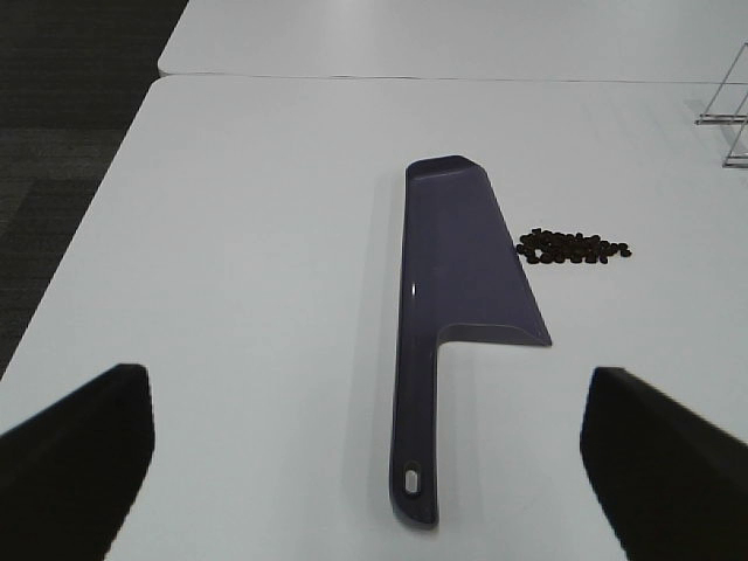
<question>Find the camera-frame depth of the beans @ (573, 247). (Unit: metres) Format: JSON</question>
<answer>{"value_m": 0.504}</answer>
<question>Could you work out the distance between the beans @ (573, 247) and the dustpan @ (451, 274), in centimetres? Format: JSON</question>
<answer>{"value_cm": 11.6}</answer>
